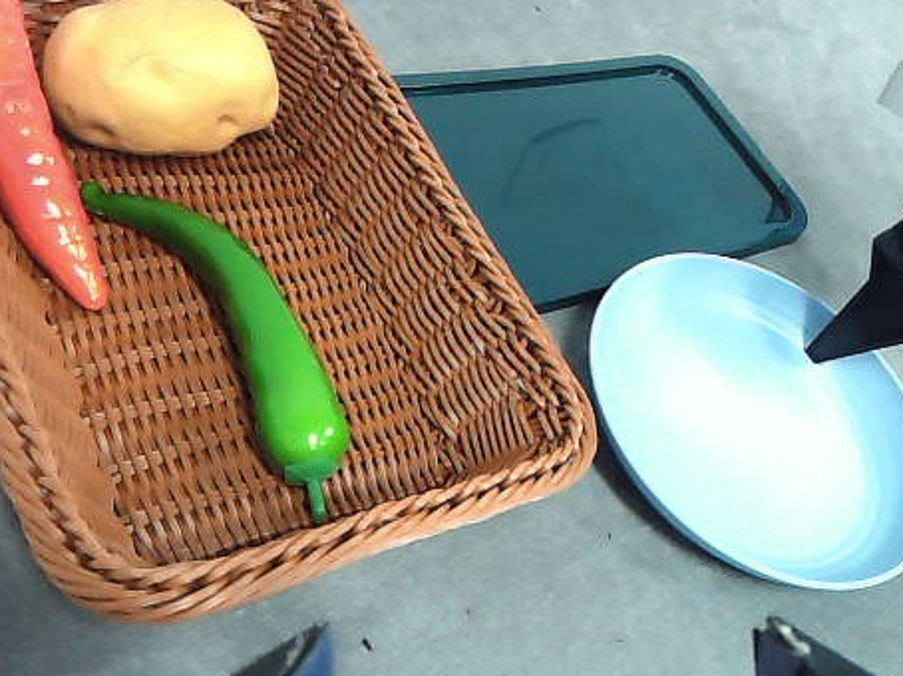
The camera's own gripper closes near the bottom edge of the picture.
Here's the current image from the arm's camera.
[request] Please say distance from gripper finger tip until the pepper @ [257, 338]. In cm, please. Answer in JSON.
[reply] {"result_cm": 23.9}
